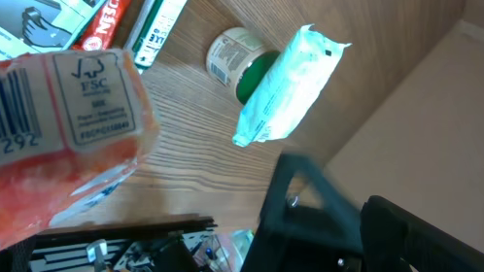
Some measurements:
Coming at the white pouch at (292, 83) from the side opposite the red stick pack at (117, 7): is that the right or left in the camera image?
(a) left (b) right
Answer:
(b)
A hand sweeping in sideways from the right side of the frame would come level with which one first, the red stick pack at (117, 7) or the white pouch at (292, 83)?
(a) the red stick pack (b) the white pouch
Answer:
(b)
